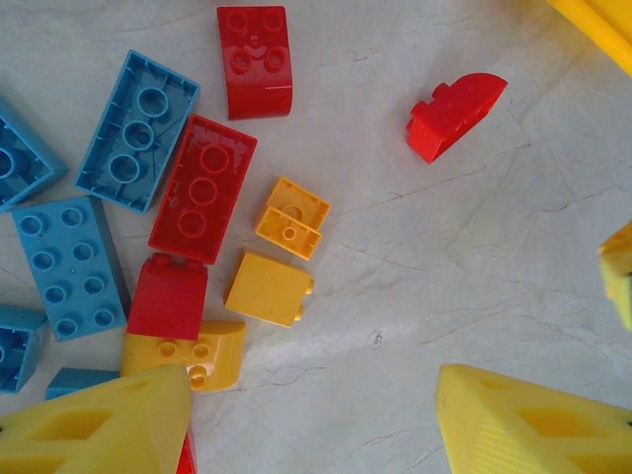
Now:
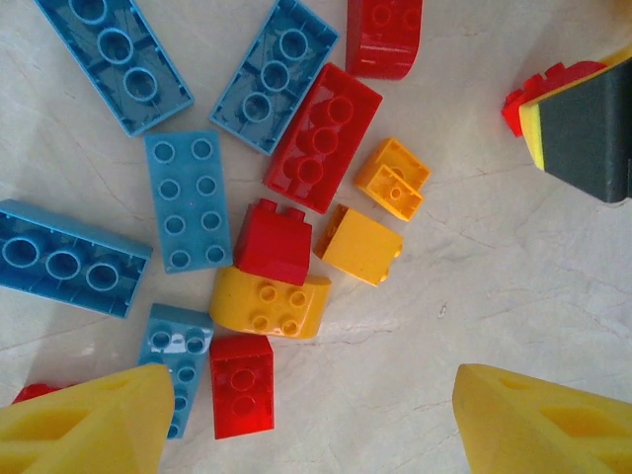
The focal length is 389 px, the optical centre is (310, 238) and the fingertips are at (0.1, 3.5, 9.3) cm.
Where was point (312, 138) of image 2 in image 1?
[188, 190]
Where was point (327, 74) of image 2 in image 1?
[193, 126]
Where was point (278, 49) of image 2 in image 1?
[137, 109]
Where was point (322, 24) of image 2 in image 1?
[179, 77]
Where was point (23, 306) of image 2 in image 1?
out of view
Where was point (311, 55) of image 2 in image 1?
[175, 109]
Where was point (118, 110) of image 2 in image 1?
out of view
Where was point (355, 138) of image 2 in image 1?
[235, 185]
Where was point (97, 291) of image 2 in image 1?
out of view
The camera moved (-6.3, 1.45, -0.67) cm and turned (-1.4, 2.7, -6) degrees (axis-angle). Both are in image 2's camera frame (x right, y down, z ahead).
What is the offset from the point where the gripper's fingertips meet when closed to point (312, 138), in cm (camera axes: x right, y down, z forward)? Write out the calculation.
In image 1: (188, 190)
Lens distortion: small
With the camera's turn undone = (188, 190) rotated by (1.4, -2.7, 6) degrees = (173, 166)
Disparity in x = 173 - 312 = -139 px
Pixels from centre = 173 - 310 = -137 px
Depth = (focal length * move right - pixels from centre * move ahead) / disparity = (389 * (-6.3) - (-137) * (-0.67)) / (-139) = (-2450.7 - 91.79) / (-139) = -2542.49 / (-139) = 18.3 cm
Right of the camera = (x - centre x) * depth / focal length = (312 - 310) * 18.3 / 389 = 0.1 cm
Down from the camera = (y - centre y) * depth / focal length = (138 - 238) * 18.3 / 389 = -4.7 cm
Offset = (right, down, depth) - fingertips = (0.1, -4.7, 18.3) - (0.1, 3.5, 9.3) = (0.0, -8.2, 9.0) cm
Between the fingers? no
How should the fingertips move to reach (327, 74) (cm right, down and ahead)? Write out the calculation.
In image 1: (193, 126)
Lens distortion: small
With the camera's turn undone = (193, 126) rotated by (1.4, -2.7, 6) degrees = (185, 101)
Disparity in x = 185 - 327 = -142 px
Pixels from centre = 185 - 310 = -125 px
Depth = (focal length * move right - pixels from centre * move ahead) / disparity = (389 * (-6.3) - (-125) * (-0.67)) / (-142) = (-2450.7 - 83.75) / (-142) = -2534.45 / (-142) = 17.8 cm
Right of the camera = (x - centre x) * depth / focal length = (327 - 310) * 17.8 / 389 = 0.8 cm
Down from the camera = (y - centre y) * depth / focal length = (74 - 238) * 17.8 / 389 = -7.5 cm
Offset = (right, down, depth) - fingertips = (0.8, -7.5, 17.8) - (0.1, 3.5, 9.3) = (0.7, -11.0, 8.5) cm
Between the fingers? no
